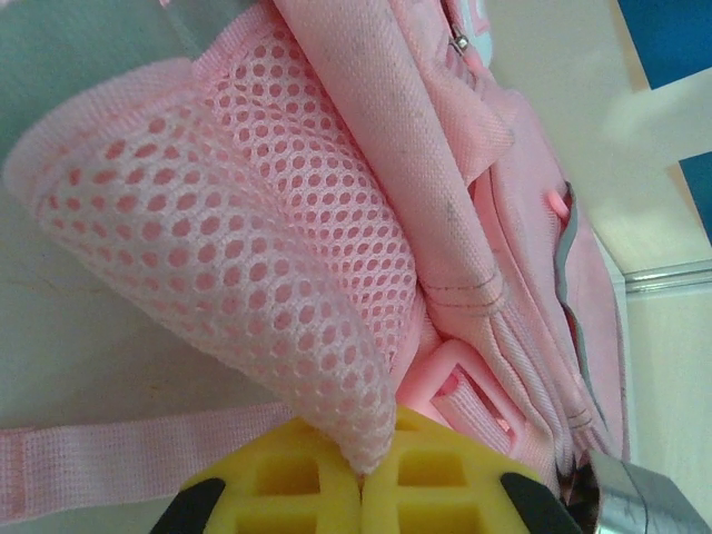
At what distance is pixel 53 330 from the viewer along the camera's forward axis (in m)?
0.14

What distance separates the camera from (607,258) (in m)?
0.69

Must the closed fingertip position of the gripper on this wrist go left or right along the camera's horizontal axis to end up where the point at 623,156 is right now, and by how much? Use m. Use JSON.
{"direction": "right", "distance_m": 0.338}

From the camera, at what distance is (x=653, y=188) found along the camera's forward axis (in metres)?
0.59

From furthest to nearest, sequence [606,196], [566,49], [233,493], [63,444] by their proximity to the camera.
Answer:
[606,196], [566,49], [63,444], [233,493]

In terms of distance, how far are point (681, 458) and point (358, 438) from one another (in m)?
0.77

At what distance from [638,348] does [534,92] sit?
0.49 m

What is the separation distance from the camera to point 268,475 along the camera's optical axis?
0.07 meters

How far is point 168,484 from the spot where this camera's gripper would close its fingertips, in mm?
104

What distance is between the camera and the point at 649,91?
471mm

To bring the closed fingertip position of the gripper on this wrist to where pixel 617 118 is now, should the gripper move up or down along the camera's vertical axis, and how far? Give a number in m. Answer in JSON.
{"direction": "up", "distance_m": 0.208}

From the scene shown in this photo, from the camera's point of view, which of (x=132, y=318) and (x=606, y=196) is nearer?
(x=132, y=318)

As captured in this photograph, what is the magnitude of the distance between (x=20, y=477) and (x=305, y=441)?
0.11 m

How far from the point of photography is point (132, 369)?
0.16m

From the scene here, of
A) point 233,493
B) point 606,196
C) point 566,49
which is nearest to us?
point 233,493

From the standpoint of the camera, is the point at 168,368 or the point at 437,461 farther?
the point at 168,368

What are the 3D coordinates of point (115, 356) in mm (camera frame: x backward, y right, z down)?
(-155, -86, 32)

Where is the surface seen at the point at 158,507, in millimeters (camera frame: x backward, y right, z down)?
(-156, -71, 87)

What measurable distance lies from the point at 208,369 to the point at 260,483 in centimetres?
12.3

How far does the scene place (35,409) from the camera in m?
0.14

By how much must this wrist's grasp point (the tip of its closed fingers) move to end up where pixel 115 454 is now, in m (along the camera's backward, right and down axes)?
(-0.054, -0.084, 0.029)

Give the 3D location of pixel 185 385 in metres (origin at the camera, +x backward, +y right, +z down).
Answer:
(-0.171, -0.067, 0.047)

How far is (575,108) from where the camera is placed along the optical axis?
50.7 centimetres

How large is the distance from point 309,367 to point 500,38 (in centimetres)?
49.3

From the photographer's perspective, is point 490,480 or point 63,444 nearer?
point 490,480

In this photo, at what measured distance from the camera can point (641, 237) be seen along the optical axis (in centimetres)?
67.7

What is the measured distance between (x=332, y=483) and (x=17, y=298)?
0.13 m
